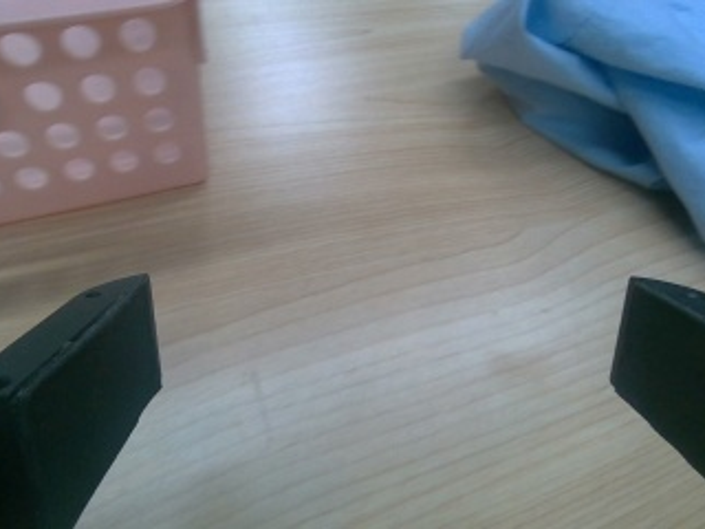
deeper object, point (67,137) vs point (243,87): Point (243,87)
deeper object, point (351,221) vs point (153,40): Point (351,221)
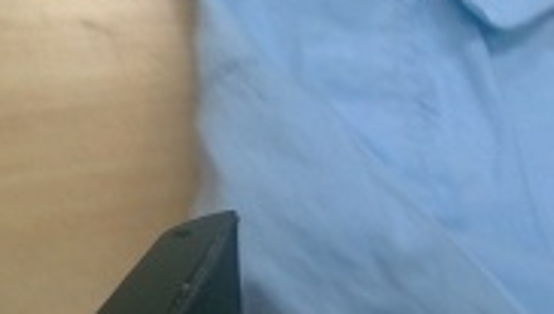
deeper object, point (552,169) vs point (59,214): Point (552,169)
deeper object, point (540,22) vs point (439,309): Point (540,22)
